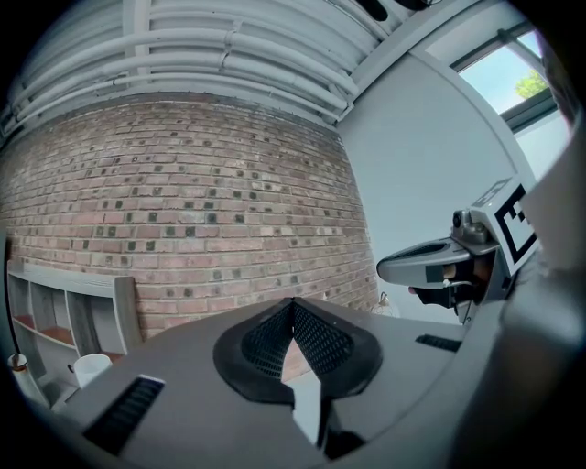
Checking: how far is the surface at (395, 174) from the surface at (179, 150) in cm? Return JSON.
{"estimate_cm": 132.1}
Find the depth of the surface at (320, 273). (Unit: cm) Return JSON.
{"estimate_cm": 71.1}
Measured from the camera, is the surface at (415, 174) farther than the surface at (209, 200)? Return JSON.
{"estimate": true}
